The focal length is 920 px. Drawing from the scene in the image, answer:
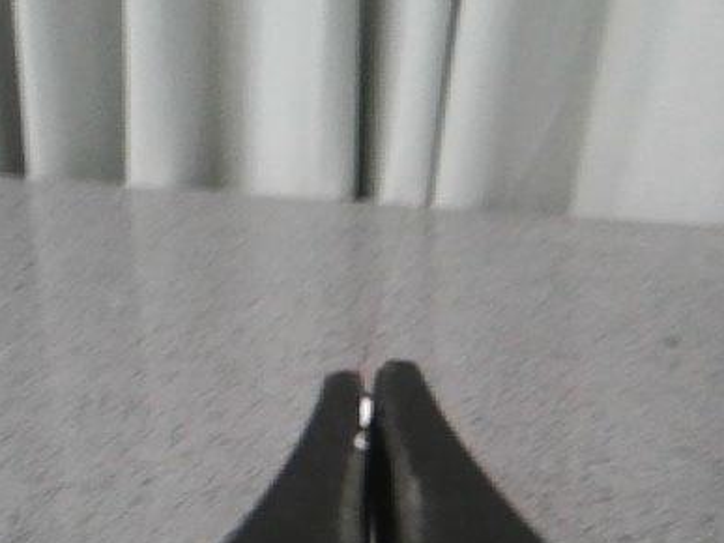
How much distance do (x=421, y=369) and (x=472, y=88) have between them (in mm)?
264

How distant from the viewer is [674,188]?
0.692 m

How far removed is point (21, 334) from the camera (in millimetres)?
518

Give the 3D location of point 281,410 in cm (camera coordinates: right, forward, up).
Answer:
(-3.9, 45.5, -6.7)

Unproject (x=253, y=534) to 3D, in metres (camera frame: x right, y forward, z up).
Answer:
(-0.009, 0.079, -0.022)

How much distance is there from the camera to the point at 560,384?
481mm

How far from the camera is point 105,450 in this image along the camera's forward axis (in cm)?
42.3

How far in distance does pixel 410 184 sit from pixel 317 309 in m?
0.197

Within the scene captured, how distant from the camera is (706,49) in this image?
64.0cm

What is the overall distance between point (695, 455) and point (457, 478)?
1.231 ft

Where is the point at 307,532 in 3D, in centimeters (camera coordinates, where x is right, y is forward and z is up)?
(-0.4, 7.9, -2.1)

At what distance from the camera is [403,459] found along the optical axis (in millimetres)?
90

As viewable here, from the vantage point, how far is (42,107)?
2.433ft

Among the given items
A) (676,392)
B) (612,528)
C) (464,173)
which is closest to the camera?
(612,528)

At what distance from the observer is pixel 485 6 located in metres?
0.639

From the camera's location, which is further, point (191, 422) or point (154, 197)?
point (154, 197)

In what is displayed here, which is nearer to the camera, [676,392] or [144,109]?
[676,392]

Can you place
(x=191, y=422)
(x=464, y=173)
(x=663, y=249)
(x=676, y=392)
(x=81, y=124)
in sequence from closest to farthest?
(x=191, y=422)
(x=676, y=392)
(x=663, y=249)
(x=464, y=173)
(x=81, y=124)

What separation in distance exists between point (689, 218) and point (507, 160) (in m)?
0.142

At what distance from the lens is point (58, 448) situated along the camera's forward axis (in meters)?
0.424

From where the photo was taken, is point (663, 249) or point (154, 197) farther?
point (154, 197)

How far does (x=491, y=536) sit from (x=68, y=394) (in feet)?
1.372

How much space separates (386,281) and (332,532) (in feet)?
1.677
